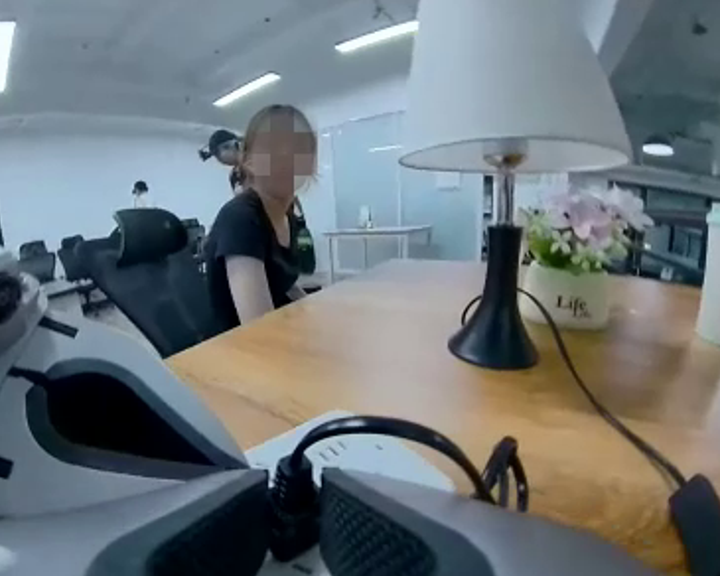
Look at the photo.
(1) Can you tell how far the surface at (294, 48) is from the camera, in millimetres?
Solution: ~3628 millimetres
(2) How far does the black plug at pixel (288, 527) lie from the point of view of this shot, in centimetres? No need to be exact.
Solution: ~9 centimetres
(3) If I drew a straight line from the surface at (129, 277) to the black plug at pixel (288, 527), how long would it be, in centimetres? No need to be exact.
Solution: ~90 centimetres
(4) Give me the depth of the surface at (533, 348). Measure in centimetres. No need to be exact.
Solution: ~30 centimetres
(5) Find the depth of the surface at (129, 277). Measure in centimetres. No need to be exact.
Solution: ~71 centimetres
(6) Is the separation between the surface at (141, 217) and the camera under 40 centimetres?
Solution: nope
